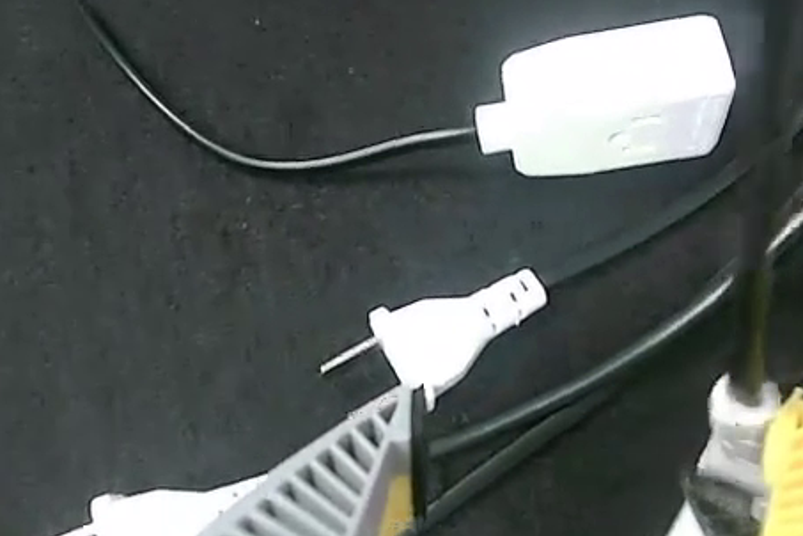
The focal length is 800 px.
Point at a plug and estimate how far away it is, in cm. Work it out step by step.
Position in the image: (635, 94)
Endpoints: (476, 120), (734, 80)
Apparent size = √((734 - 476)² + (120 - 80)²) = 261 px
Actual size ≈ 5.6 cm
Depth = focal length · actual size / apparent size = 800 · 5.6 / 261 = 17.2 cm
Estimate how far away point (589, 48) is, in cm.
17.5
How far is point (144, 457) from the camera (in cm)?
18.0
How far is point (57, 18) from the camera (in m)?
0.219
